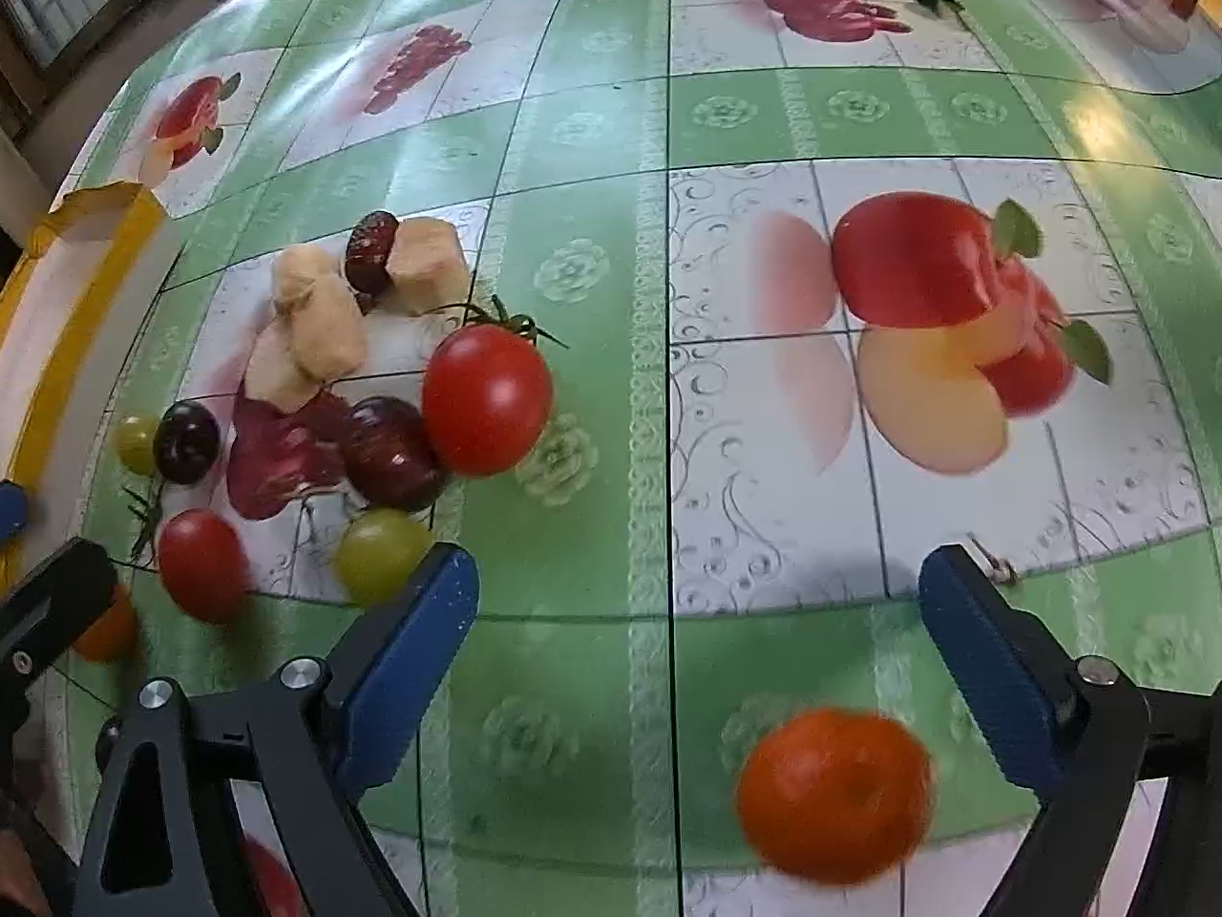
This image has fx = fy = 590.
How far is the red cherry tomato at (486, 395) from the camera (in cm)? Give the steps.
Actual size ≈ 3.4 cm
Opposite edges: (486, 324), (486, 475)
Size in the image = 475 − 324 = 151 px
Depth = focal length × actual size ÷ size in the image = 590 × 3.4 ÷ 151 = 13.3 cm
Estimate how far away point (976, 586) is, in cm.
9.1
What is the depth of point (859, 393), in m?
0.14
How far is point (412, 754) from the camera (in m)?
0.11
